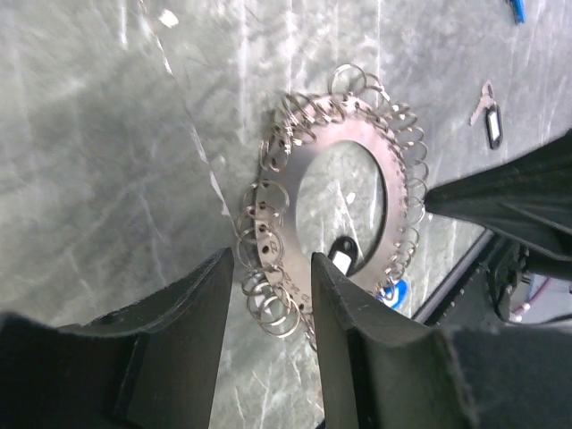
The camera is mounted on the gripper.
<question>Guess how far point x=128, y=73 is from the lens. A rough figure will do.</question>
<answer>Around 13 centimetres.</answer>
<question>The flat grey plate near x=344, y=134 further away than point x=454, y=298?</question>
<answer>No.</answer>
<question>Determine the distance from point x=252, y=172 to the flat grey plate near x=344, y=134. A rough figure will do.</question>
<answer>Around 7 centimetres.</answer>
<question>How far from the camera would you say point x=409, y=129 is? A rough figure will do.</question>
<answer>Around 26 centimetres.</answer>
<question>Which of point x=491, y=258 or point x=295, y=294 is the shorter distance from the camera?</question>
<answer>Point x=295, y=294.</answer>
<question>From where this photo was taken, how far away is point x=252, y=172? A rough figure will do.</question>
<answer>Around 18 centimetres.</answer>
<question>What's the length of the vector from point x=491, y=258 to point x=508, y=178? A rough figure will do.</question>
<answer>Around 27 centimetres.</answer>
